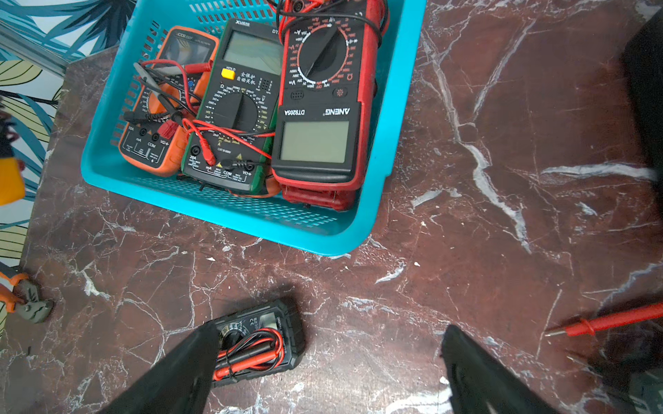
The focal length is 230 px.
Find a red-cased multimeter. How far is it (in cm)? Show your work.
Location: (328, 79)
Edges: (281, 86), (372, 98)
Apparent span = √((372 − 281)² + (98 − 86)²) = 92 px
Real span ≈ 8.5 cm
Distance from the camera = focal length × real span ÷ apparent span = 230 × 8.5 ÷ 92 = 21.2 cm
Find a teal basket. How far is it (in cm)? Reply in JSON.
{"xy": [318, 230], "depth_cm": 18.7}
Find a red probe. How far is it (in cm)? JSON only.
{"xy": [585, 326], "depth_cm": 18.9}
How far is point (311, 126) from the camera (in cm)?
20.4
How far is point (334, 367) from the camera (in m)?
0.250
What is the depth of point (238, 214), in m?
0.194
